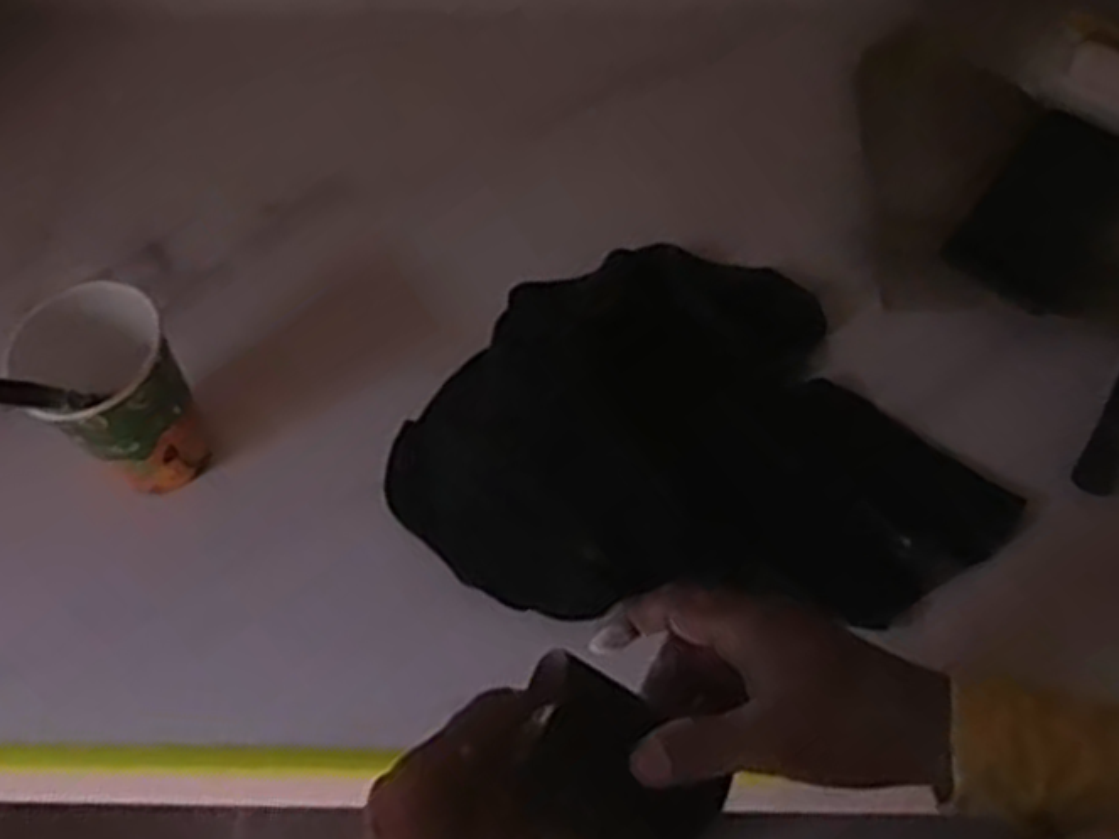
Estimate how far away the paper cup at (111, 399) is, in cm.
70.4
